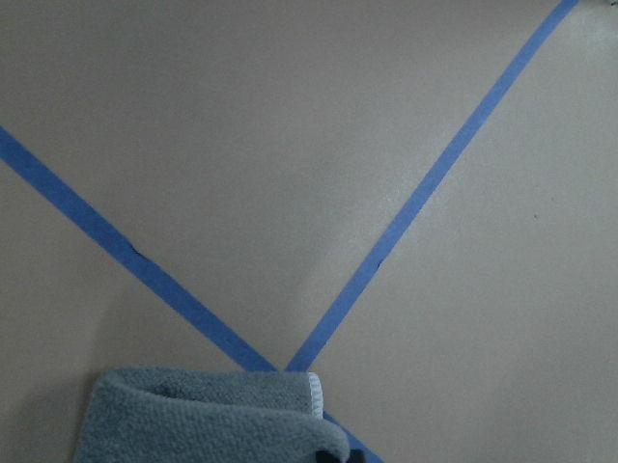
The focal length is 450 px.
At what distance from the camera does the point at <14, 283> appear (cm)? Leave out the unit.
18.8

Figure out whether the point at <469, 361> or the point at <98, 205> is nearer the camera.
point at <98, 205>

How much distance separates the camera from the point at <209, 99> (cm)? Leave out the unit.
22.7

